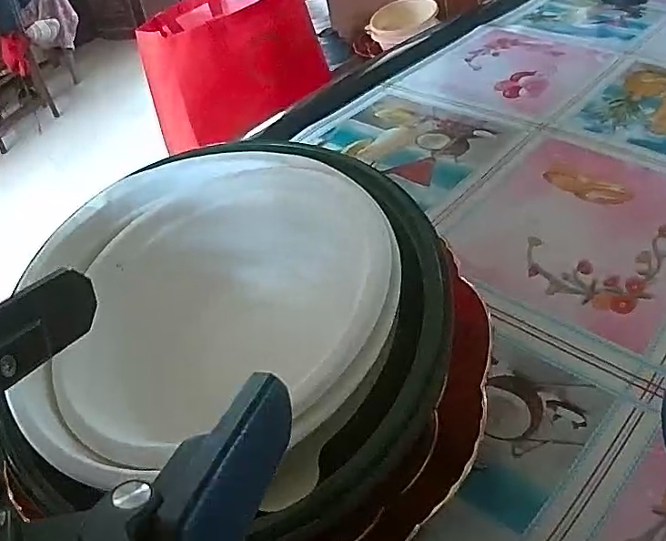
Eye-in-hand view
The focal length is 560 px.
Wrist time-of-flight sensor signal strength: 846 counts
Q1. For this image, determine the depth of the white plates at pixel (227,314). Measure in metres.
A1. Roughly 0.218 m.

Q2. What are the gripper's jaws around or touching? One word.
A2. Plates

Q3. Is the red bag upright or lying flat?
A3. The red bag is standing upright.

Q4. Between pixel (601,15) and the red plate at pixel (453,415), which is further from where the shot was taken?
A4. Pixel (601,15).

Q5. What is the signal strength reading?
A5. The signal strength reading is 846 counts.

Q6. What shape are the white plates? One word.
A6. Round

